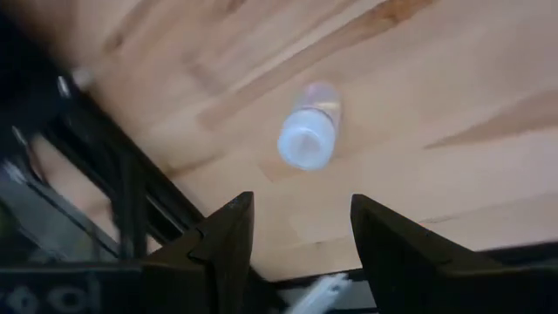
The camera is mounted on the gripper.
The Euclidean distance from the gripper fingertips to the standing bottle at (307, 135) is 57 mm.
